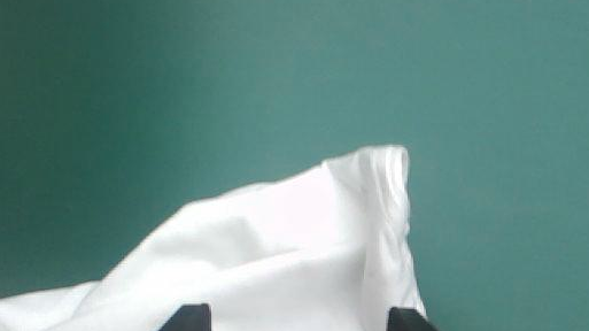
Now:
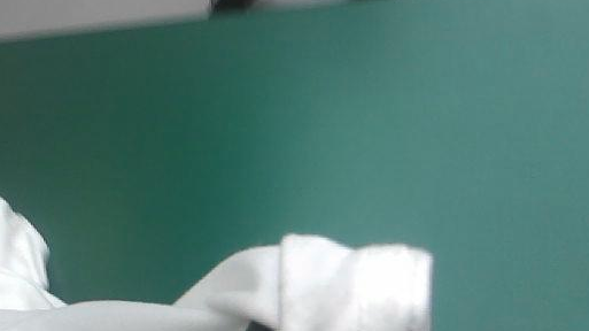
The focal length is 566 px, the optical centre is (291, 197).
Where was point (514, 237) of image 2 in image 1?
[494, 78]
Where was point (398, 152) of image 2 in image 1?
out of view
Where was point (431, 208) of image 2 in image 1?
[349, 33]
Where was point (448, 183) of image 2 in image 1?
out of view
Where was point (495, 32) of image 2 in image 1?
out of view
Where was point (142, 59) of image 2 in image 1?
out of view
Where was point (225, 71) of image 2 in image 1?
out of view
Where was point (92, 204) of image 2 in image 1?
out of view
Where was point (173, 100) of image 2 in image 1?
out of view
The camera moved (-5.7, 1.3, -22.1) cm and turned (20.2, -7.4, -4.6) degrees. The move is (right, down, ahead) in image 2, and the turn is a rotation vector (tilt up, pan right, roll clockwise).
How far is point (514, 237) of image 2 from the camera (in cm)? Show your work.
In image 1: (494, 78)
Lens distortion: small
Corrected for the turn = (494, 78) rotated by (-20.2, 7.4, 4.6) degrees = (581, 300)
Shift in x = 581 - 514 = 67 px
Pixels from centre = 581 - 291 = 290 px
Depth = (focal length * move right - pixels from centre * move ahead) / shift = (566 * (-5.7) - 290 * (-22.1)) / 67 = (-3226.2 - (-6409)) / 67 = 3182.8 / 67 = 47.5 cm
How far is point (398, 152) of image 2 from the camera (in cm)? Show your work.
In image 1: out of view, so can't triangulate
Depth ~ 53.1 cm
